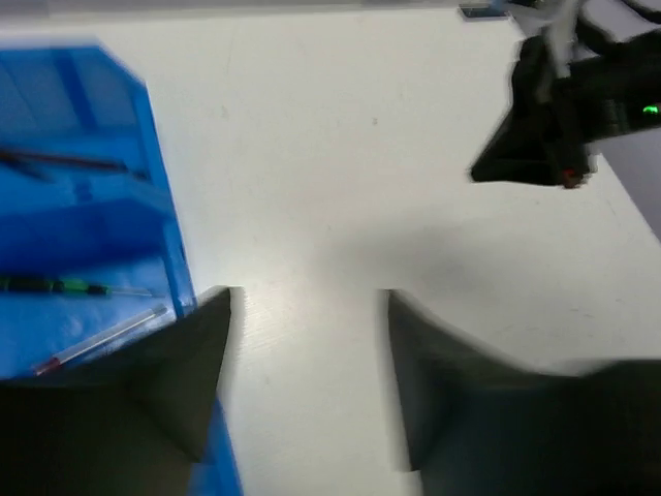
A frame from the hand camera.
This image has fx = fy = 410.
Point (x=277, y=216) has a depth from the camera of 47 centimetres.
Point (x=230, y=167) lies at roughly 48 centimetres from the camera.
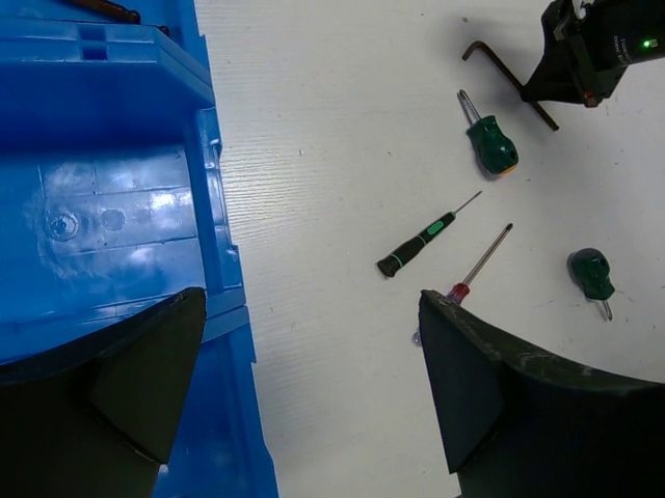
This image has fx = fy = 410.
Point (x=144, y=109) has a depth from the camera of 27 centimetres.
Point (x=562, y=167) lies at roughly 48 centimetres from the camera.
